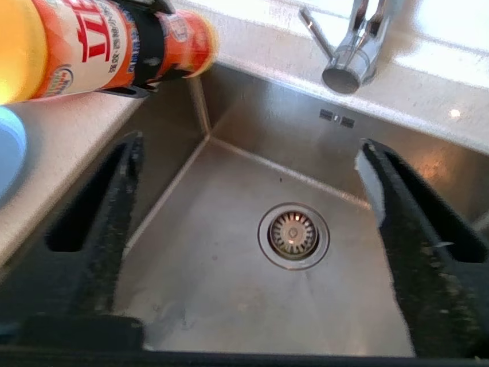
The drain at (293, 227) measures 0.118 metres across.
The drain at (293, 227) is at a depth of 0.634 metres.
